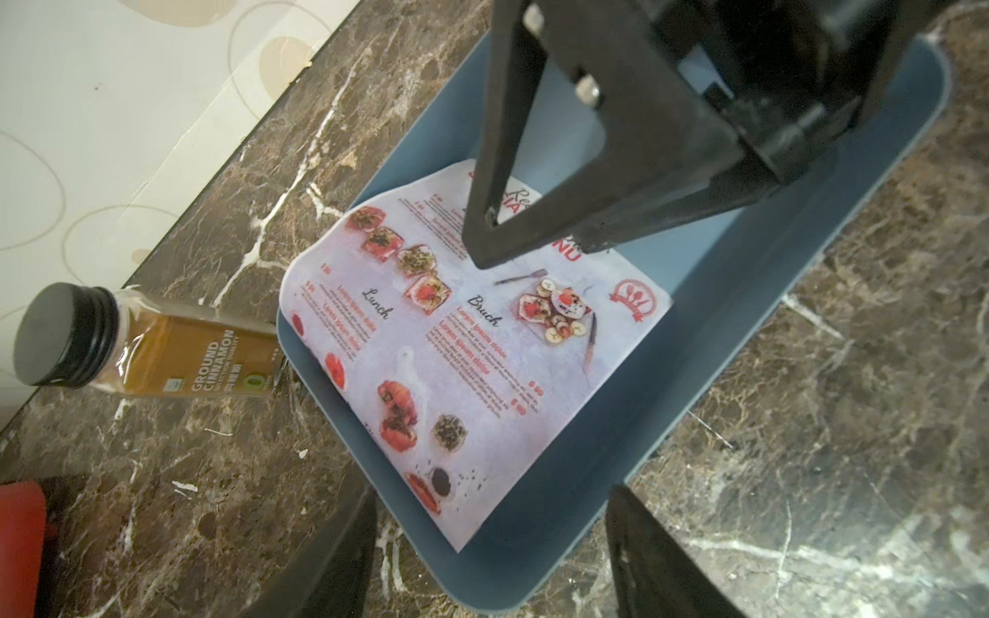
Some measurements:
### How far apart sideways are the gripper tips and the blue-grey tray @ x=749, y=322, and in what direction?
0.10 m to the right

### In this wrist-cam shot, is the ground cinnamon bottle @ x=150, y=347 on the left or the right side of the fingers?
left

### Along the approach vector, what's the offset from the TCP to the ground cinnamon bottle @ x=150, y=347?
0.08 m

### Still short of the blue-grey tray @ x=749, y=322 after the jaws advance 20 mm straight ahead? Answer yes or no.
yes

